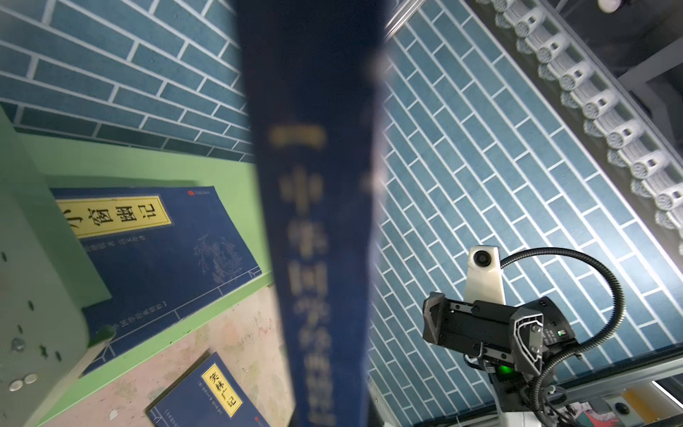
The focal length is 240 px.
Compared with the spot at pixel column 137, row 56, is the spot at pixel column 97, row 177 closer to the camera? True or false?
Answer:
true
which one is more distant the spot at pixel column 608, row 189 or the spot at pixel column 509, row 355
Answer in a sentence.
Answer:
Checking the spot at pixel column 608, row 189 against the spot at pixel column 509, row 355, the farther from the camera turns out to be the spot at pixel column 608, row 189.
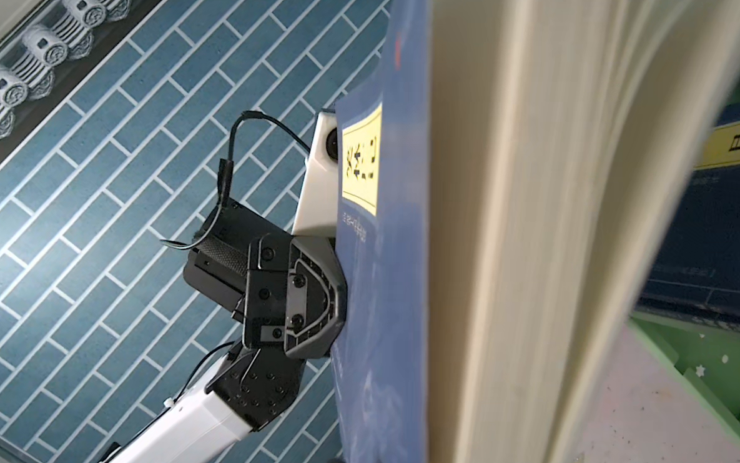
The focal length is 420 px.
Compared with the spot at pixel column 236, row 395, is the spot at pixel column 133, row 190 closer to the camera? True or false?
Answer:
false
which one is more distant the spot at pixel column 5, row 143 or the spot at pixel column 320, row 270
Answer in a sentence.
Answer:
Checking the spot at pixel column 5, row 143 against the spot at pixel column 320, row 270, the farther from the camera turns out to be the spot at pixel column 5, row 143.
